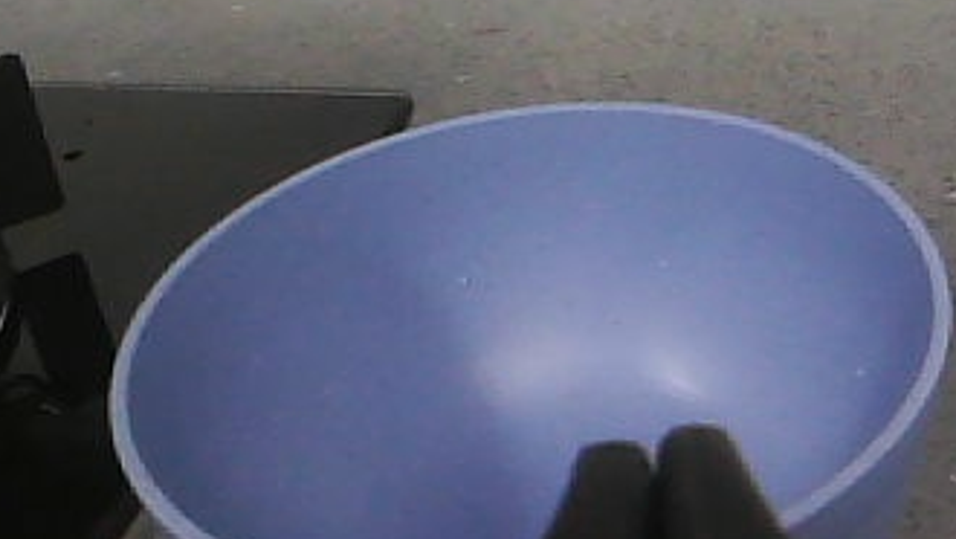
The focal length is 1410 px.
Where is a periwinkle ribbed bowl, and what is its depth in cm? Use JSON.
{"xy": [369, 375], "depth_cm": 29.5}
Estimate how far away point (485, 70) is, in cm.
50.8
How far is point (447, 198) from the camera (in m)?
0.315
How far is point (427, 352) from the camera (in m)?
0.303
